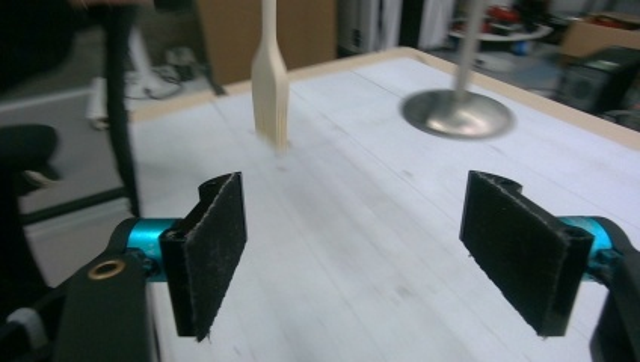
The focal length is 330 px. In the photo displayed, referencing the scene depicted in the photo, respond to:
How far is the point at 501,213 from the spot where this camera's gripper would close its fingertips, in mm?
47

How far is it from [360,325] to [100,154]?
1752 millimetres

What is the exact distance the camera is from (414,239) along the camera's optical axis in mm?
279

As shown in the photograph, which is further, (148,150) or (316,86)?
(316,86)

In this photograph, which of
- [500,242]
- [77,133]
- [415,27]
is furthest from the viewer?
[77,133]

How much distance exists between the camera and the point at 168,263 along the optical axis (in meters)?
0.065

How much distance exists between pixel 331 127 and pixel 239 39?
156.8cm

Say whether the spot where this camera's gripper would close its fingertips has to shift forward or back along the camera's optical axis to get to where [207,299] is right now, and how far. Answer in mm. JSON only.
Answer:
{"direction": "back", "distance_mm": 40}

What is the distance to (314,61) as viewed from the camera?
6.725 ft

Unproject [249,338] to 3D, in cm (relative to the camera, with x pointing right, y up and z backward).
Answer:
(-4.7, -10.6, -21.8)

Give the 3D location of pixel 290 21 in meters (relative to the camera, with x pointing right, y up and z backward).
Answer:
(-0.165, 0.895, -1.844)

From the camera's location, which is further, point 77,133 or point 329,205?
point 77,133

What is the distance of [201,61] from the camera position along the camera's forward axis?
218.8 centimetres

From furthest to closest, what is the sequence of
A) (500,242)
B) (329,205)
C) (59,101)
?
(59,101) > (329,205) > (500,242)

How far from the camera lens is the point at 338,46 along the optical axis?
244.7cm

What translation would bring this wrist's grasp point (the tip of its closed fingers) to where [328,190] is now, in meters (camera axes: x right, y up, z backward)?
(0.000, -0.004, -0.221)

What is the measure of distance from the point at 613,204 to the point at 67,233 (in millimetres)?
1485

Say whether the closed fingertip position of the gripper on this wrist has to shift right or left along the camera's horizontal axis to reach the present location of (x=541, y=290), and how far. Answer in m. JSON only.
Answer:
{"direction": "right", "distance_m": 0.040}

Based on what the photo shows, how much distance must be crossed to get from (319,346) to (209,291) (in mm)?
162

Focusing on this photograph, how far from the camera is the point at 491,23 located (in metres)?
2.663

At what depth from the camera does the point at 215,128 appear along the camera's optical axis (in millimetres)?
448

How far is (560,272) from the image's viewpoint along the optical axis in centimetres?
6.7

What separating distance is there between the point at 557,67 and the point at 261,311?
2939 millimetres

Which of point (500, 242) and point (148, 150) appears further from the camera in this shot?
point (148, 150)

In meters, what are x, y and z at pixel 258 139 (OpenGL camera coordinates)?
(-0.078, 0.052, -0.420)

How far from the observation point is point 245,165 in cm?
37.7

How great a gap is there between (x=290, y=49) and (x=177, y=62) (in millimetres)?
771
